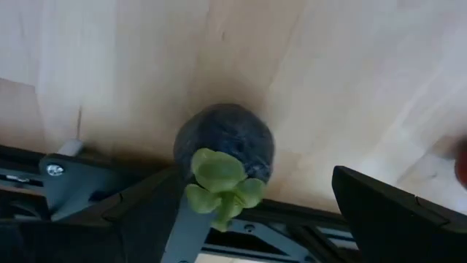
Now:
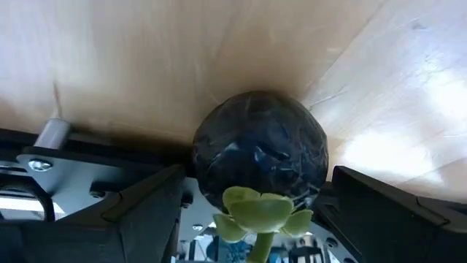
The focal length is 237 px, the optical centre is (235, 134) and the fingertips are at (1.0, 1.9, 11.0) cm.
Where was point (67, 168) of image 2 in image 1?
[76, 174]
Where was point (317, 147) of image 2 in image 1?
[261, 135]
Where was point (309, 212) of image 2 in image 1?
[258, 181]
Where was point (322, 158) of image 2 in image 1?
[266, 143]
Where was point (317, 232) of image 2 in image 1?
[296, 252]
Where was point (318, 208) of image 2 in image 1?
[294, 228]
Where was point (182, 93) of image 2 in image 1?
[167, 111]
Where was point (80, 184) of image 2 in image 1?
[82, 195]
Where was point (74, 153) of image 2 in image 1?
[84, 161]
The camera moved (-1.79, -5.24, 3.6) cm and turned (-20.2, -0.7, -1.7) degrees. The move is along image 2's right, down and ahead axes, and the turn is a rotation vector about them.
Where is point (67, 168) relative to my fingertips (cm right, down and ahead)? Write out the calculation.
In image 1: (76, 174)
Lens distortion: small
Corrected for the turn = (76, 174) rotated by (20.2, 0.7, 1.7) degrees = (79, 85)
Disparity in y = 85 - 168 = -83 px
Pixels from centre = 85 - 134 = -49 px
Depth = (focal length * move down - pixels from centre * move ahead) / disparity = (237 * (-5.24) - (-49) * 3.6) / (-83) = (-1241.88 - (-176.4)) / (-83) = -1065.48 / (-83) = 12.8 cm
Right of the camera = (x - centre x) * depth / focal length = (67 - 235) * 12.8 / 237 = -9.1 cm
Down from the camera = (y - centre y) * depth / focal length = (168 - 134) * 12.8 / 237 = 1.8 cm
Offset = (right, down, depth) - fingertips = (-9.1, 1.8, 12.8) - (1.0, 1.9, 11.0) = (-10.1, -0.1, 1.8) cm
Would the fingertips close on that exact spot? no
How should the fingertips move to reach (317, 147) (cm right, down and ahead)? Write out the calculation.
In image 1: (261, 135)
Lens distortion: small
Corrected for the turn = (261, 135) rotated by (20.2, 0.7, 1.7) degrees = (267, 49)
Disparity in y = 49 - 147 = -98 px
Pixels from centre = 49 - 134 = -85 px
Depth = (focal length * move down - pixels from centre * move ahead) / disparity = (237 * (-5.24) - (-85) * 3.6) / (-98) = (-1241.88 - (-306)) / (-98) = -935.88 / (-98) = 9.5 cm
Right of the camera = (x - centre x) * depth / focal length = (317 - 235) * 9.5 / 237 = 3.3 cm
Down from the camera = (y - centre y) * depth / focal length = (147 - 134) * 9.5 / 237 = 0.5 cm
Offset = (right, down, depth) - fingertips = (3.3, 0.5, 9.5) - (1.0, 1.9, 11.0) = (2.3, -1.4, -1.5) cm
Would the fingertips close on that exact spot? maybe
